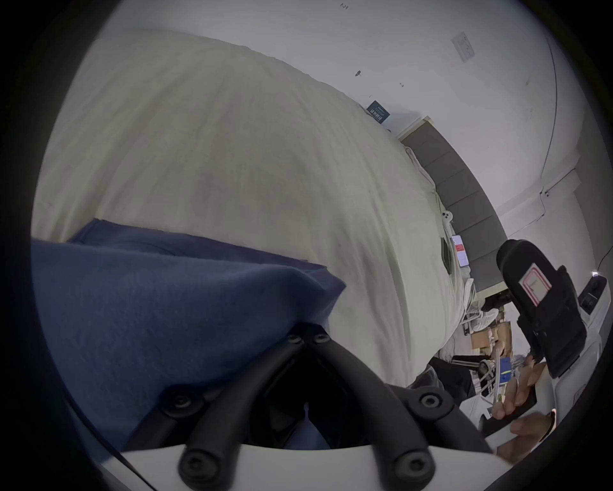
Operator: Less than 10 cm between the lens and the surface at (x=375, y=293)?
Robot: No.
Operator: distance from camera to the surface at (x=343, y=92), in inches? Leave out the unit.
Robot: 31.6
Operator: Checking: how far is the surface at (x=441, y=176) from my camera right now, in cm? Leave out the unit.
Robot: 82.2
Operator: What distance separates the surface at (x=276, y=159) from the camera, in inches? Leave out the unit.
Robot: 6.8
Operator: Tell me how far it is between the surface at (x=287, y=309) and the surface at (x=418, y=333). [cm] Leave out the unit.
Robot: 23.9
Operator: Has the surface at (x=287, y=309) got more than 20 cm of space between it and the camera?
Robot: No.
